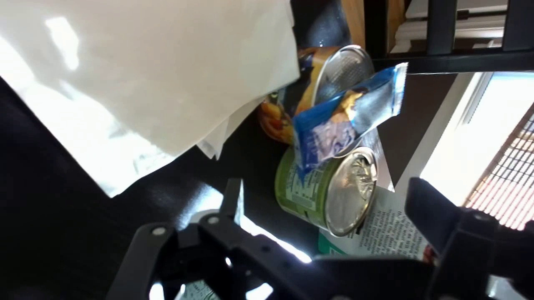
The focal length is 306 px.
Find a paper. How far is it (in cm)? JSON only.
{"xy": [187, 62], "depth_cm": 19.3}
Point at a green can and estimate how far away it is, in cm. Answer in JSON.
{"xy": [327, 189], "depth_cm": 24.7}
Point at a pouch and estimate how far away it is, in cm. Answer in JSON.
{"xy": [390, 233], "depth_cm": 30.0}
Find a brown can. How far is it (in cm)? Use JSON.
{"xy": [344, 68], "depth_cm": 22.3}
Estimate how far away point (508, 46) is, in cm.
55.2
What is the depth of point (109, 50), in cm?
16.4
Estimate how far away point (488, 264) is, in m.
0.085
